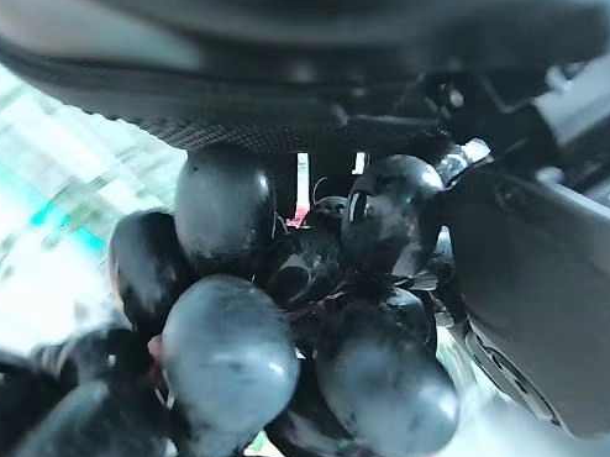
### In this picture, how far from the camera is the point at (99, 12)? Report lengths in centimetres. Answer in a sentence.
From where the picture was taken, the point at (99, 12) is about 4.7 cm away.

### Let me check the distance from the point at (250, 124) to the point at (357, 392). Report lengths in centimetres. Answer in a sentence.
The actual distance between the point at (250, 124) and the point at (357, 392) is close to 5.2 cm.

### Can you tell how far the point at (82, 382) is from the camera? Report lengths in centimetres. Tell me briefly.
The point at (82, 382) sits 6.7 cm from the camera.

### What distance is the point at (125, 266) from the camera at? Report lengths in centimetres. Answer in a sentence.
The point at (125, 266) appears at a camera distance of 7.7 cm.

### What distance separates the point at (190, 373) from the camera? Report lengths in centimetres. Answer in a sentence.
In camera coordinates, the point at (190, 373) has a depth of 6.3 cm.

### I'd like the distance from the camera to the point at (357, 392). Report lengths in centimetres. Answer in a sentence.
The distance from the camera to the point at (357, 392) is 6.8 cm.

